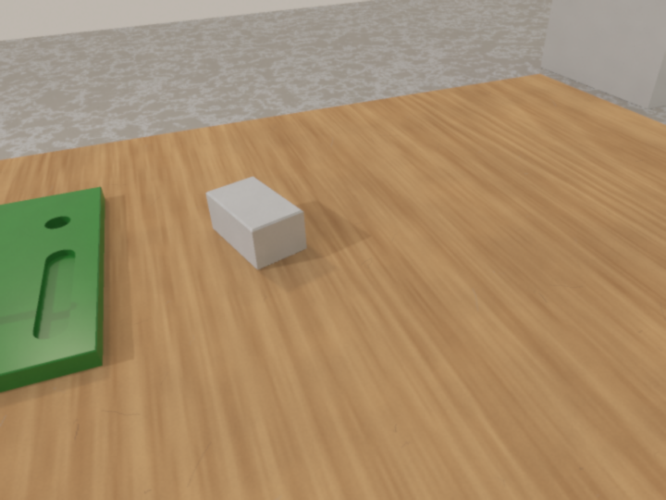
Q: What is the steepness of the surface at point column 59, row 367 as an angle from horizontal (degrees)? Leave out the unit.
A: 90
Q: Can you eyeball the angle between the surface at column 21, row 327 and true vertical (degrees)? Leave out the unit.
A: 90
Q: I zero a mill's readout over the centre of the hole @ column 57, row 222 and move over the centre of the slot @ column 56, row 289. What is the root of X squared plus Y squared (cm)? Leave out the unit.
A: 6
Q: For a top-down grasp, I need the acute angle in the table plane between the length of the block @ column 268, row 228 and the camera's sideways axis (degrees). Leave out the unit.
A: 54
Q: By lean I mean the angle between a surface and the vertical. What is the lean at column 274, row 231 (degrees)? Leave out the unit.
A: 0
